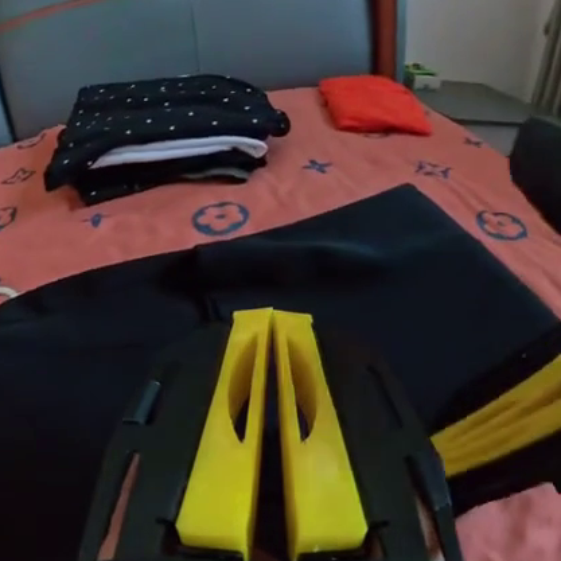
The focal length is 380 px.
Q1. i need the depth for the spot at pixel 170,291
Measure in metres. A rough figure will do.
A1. 0.31 m

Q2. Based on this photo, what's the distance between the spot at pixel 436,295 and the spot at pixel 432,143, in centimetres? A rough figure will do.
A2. 41 cm

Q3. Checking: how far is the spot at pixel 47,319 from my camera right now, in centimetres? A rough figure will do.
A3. 28 cm

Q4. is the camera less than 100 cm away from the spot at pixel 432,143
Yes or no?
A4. Yes

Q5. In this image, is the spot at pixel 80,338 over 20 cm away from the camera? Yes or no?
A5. Yes

